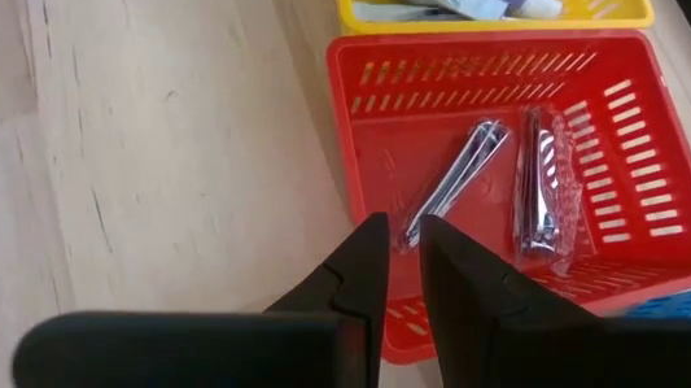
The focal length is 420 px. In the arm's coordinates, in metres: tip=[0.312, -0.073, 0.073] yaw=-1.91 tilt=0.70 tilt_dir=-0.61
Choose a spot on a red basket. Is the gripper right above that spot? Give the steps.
Red basket: at (687, 219)
Spot straight below the gripper: (355, 255)
Offset right in the image: about 0.136 m
Offset up in the image: about 0.013 m
Image right, in the arm's axes = (cos(yaw), sin(yaw)) = (cos(-1.91), sin(-1.91)) = (-0.333, -0.943)
Image up, in the arm's axes = (-sin(yaw), cos(yaw)) = (0.943, -0.333)
Move = offset right * image right + offset up * image up = 0.136 * (-0.333, -0.943) + 0.013 * (0.943, -0.333) = (-0.033, -0.133) m
Target = tip + move = (0.312, -0.073) + (-0.033, -0.133) = (0.279, -0.206) m
Distance to move = sqrt((-0.033)^2 + (-0.133)^2) = 0.137 m
Lined up (within 0.02 m)? 0.137 >= 0.02, so no
